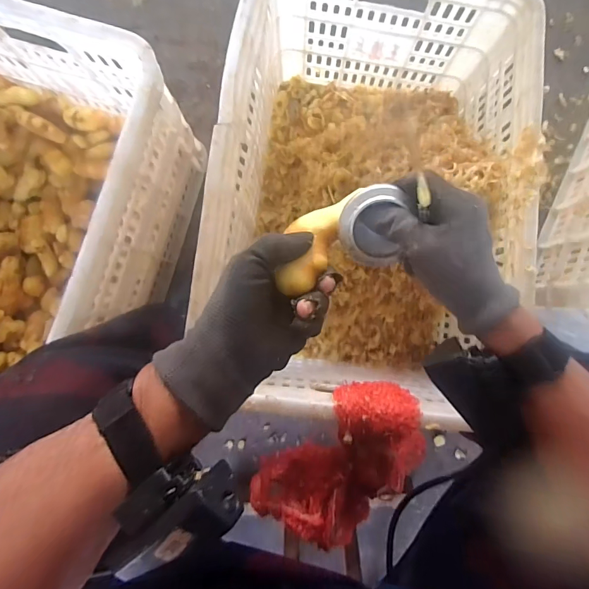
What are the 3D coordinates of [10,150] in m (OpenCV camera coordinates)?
(-0.415, -0.219, 0.614)

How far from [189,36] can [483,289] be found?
2.401 feet

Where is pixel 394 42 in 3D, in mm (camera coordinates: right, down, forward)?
(151, -380, 544)

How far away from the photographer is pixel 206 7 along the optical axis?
0.712m

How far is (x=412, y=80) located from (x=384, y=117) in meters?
0.078

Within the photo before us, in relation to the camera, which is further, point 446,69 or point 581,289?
point 446,69

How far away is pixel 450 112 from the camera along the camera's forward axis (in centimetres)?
62.2

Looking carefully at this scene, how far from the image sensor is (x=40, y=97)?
0.623m

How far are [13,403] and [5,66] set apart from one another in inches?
20.92

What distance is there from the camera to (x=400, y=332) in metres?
0.659

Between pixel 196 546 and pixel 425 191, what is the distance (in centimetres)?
30.4

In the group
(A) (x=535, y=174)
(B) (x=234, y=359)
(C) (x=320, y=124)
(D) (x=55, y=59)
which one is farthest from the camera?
(C) (x=320, y=124)

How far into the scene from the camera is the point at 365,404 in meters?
0.409

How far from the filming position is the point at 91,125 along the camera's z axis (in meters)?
0.633

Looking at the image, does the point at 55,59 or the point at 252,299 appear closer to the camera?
the point at 252,299

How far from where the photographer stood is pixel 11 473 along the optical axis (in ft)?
0.828

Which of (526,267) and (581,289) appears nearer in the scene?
(526,267)

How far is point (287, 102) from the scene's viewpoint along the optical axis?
0.684 metres

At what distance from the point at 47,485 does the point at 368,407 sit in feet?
0.856

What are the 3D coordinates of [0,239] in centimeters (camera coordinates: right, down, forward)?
(-43.3, -9.0, 64.2)

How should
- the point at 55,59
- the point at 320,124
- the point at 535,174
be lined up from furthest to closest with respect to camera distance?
the point at 320,124 → the point at 55,59 → the point at 535,174

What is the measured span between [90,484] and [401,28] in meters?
0.610

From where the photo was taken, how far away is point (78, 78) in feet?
1.766
